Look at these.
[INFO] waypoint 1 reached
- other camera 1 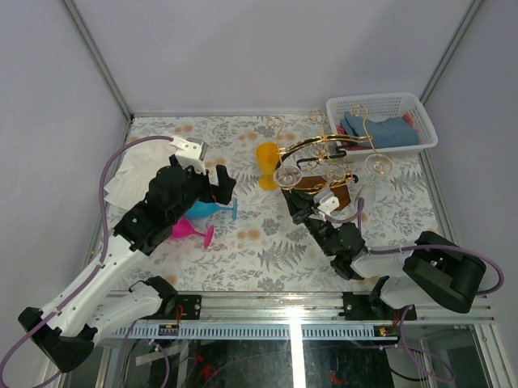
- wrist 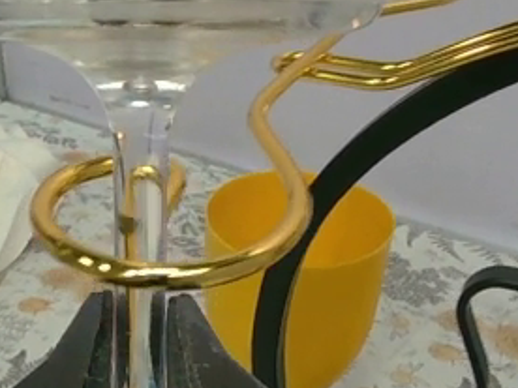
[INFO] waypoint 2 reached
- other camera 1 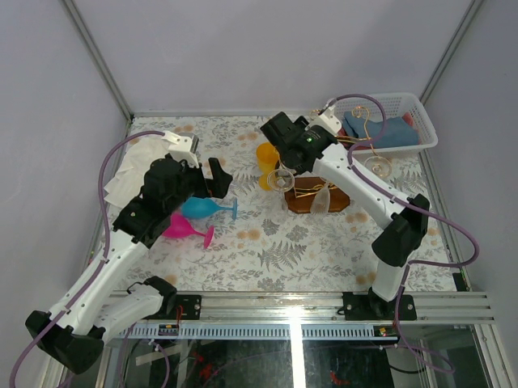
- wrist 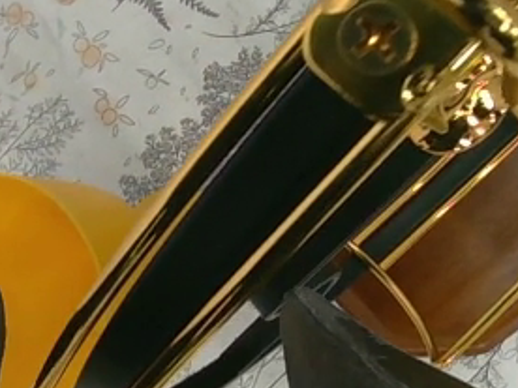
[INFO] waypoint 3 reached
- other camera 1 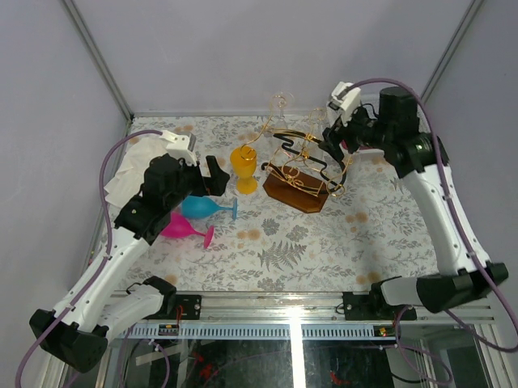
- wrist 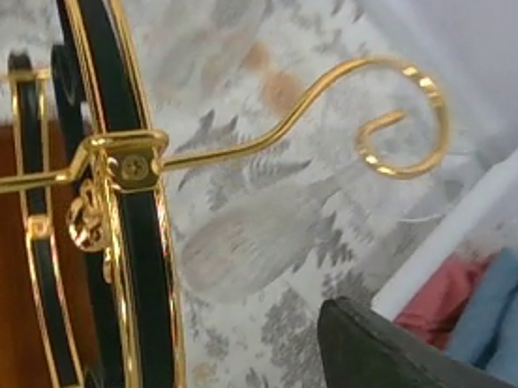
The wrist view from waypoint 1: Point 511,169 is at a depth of 64.3 cm.
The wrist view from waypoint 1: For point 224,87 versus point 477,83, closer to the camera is point 477,83.
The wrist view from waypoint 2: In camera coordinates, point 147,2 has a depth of 40.6 cm.
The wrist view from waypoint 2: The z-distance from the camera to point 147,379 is 11.9 cm.
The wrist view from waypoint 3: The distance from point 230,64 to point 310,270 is 17.0 cm.
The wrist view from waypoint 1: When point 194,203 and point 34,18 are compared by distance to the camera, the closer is point 34,18.
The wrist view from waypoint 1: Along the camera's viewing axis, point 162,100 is 11.4 cm out.
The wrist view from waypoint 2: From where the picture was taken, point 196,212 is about 10.3 cm away.
